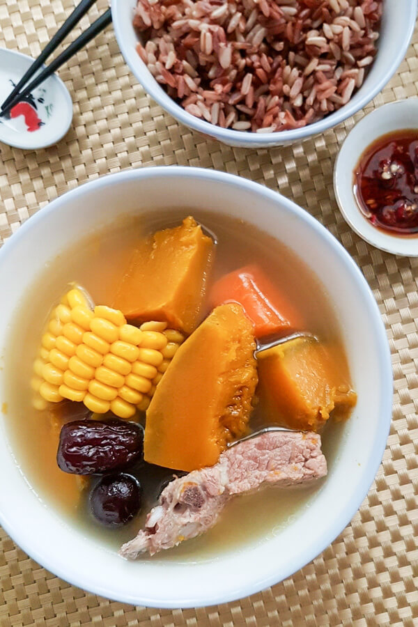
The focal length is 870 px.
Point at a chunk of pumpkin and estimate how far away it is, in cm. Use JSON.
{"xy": [204, 393], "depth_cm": 34.3}
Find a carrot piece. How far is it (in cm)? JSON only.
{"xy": [257, 301], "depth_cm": 36.8}
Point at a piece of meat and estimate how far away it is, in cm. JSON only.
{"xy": [225, 483], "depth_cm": 34.9}
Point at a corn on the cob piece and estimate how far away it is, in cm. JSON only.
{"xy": [101, 358], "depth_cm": 35.6}
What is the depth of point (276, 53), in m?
0.38
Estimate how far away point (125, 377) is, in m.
0.36
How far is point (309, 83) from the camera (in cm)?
37.1
